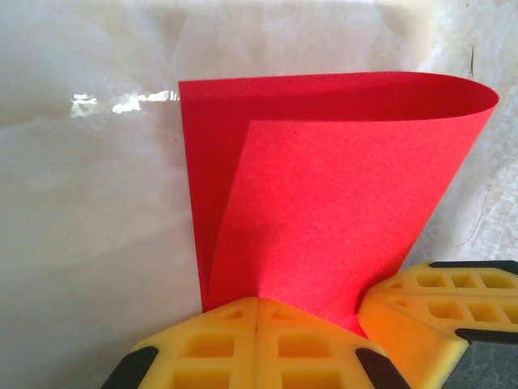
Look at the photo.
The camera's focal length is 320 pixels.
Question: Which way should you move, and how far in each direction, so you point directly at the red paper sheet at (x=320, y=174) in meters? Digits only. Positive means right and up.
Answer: (+0.016, +0.041)

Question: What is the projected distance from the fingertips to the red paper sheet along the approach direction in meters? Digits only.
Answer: 0.007

